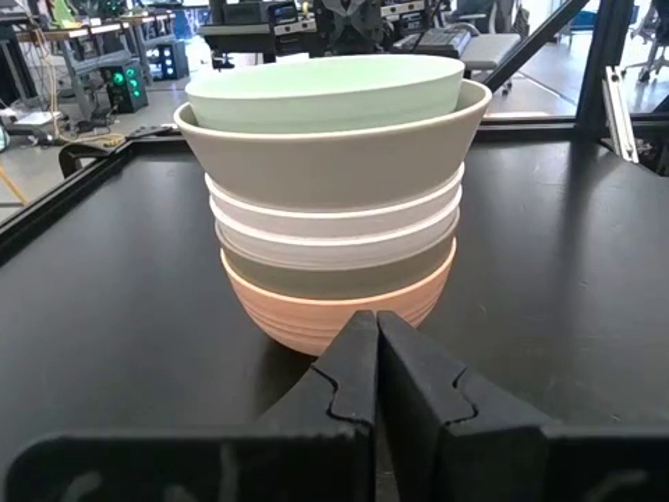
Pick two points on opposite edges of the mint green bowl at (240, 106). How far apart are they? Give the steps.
Physical size ≈ 12.1 cm
Opposite edges: (192, 104), (459, 85)
Apparent size = √((459 − 192)² + (104 − 85)²) = 268 px
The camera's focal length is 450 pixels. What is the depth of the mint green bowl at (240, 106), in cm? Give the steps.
Depth = focal length × physical size ÷ apparent size = 450 × 12.1 ÷ 268 = 20.3 cm
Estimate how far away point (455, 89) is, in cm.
20.3
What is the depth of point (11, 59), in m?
4.27
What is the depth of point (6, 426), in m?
0.27
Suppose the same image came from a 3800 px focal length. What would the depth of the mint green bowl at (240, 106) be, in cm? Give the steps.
Depth = focal length × physical size ÷ apparent size = 3800 × 12.1 ÷ 268 = 171.6 cm
